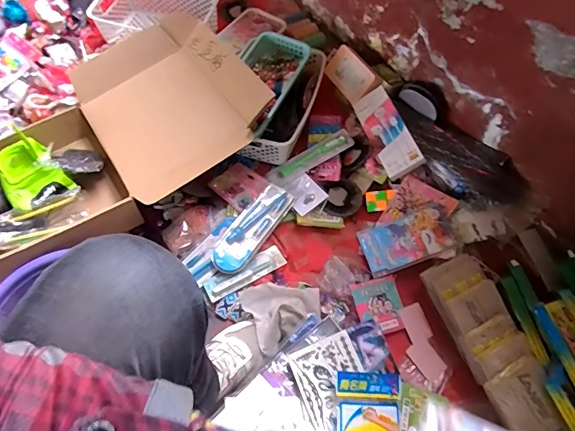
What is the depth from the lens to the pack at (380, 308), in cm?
76.1
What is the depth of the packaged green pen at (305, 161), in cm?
89.1
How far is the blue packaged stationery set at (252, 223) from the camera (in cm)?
81.9
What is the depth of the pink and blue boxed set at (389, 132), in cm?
85.7
